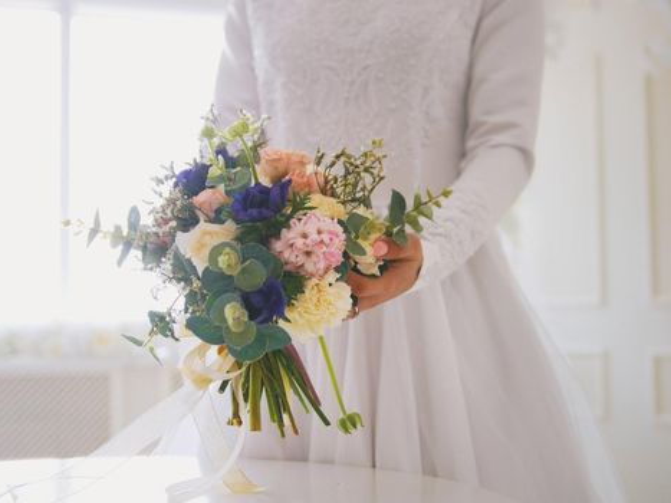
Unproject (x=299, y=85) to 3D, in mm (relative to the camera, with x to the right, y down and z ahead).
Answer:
(-56, -259, 1316)

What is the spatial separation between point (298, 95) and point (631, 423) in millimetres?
2389

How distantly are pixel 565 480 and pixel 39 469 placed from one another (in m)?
0.68

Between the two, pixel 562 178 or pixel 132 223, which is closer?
pixel 132 223

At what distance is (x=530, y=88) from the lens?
4.05ft

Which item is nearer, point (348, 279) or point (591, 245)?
point (348, 279)

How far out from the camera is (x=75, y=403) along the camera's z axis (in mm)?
3097

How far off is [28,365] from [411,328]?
2.24 metres

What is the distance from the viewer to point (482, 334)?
1.22m

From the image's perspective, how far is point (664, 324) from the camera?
10.3ft

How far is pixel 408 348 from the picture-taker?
116 cm

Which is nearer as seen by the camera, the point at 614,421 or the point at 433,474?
the point at 433,474

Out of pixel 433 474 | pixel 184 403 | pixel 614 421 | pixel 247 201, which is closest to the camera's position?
pixel 247 201

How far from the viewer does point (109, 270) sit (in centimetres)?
354

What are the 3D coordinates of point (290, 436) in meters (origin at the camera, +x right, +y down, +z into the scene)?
(-0.06, 0.25, 1.14)

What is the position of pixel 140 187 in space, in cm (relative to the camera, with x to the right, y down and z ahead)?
(-85, -28, 365)

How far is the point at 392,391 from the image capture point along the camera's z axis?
3.64 feet

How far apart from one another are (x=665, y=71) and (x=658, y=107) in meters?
0.13

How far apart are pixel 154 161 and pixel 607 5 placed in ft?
6.48

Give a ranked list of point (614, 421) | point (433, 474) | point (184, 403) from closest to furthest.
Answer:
point (184, 403)
point (433, 474)
point (614, 421)

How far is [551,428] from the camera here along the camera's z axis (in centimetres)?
112

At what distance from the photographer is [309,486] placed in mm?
925

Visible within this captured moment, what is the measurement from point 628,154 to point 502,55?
2.23m
